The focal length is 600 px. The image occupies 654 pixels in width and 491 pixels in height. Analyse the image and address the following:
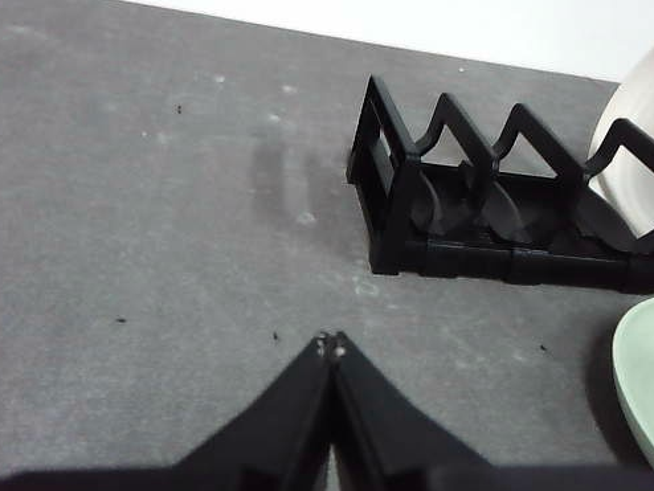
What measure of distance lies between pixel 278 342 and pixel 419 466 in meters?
0.223

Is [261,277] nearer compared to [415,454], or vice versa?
[415,454]

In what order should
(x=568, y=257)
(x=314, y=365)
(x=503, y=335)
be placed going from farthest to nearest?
(x=568, y=257), (x=503, y=335), (x=314, y=365)

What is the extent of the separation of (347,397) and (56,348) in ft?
0.689

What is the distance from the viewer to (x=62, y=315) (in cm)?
28.5

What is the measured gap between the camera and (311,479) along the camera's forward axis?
0.101m

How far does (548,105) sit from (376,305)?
444 millimetres

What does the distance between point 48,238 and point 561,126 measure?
50.7 cm

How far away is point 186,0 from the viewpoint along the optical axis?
70.5 cm

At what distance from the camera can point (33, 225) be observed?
334 mm

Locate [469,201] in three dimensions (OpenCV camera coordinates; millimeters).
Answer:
(85, -26, 357)

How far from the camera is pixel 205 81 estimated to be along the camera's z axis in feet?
1.787

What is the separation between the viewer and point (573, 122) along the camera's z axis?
0.639 metres

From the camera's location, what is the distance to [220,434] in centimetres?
8.8

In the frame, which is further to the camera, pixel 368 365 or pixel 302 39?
pixel 302 39

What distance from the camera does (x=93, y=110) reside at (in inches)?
17.99

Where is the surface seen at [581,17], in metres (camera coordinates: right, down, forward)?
(0.318, -0.285, 0.746)

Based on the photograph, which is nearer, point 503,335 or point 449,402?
point 449,402

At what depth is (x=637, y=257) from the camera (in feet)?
1.247

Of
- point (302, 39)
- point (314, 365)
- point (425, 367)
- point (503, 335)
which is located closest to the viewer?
point (314, 365)

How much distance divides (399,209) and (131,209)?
0.526 feet

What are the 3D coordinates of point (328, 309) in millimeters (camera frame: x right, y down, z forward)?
(1, 34, 324)

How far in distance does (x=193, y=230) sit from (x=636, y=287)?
0.920 ft
